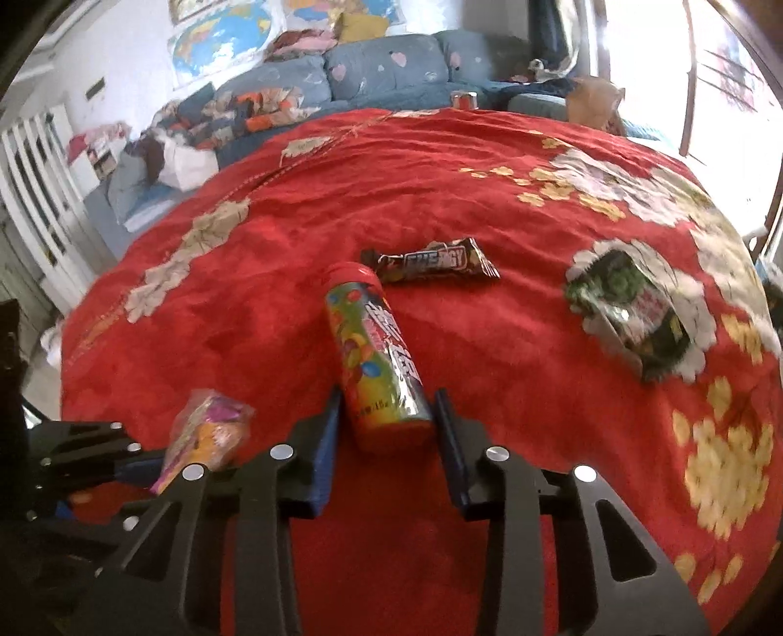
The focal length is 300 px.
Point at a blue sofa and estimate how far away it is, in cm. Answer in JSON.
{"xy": [343, 83], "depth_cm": 169.7}
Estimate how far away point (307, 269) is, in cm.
19.0
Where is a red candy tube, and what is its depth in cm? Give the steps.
Pixel: (377, 352)
Opposite edges: (341, 365), (406, 345)
Span in pixels = sqrt((406 - 341)^2 + (365 - 345)^2) = 68 px
Real span: about 2.8 cm
Depth = focal length * real span / span in pixels = 300 * 2.8 / 68 = 12.4 cm
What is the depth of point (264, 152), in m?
0.451
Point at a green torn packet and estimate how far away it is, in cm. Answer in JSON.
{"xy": [632, 313], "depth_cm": 11.5}
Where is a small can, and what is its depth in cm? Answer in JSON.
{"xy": [465, 101], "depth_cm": 55.1}
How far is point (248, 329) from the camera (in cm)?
16.2
